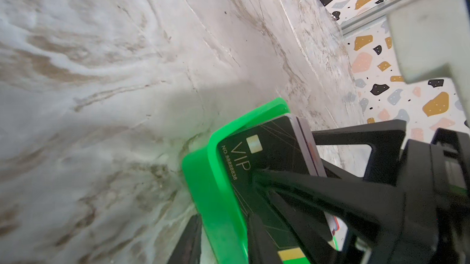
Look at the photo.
Q1. With depth held fixed, what translation aligns the gripper with the green tray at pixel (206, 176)?
A1. Left: 1.0 centimeters, then up: 0.5 centimeters.

Q2. How far must the jaws travel forward to reach the level of the green tray?
Options: 2.5 centimeters | 3.9 centimeters
A2. 2.5 centimeters

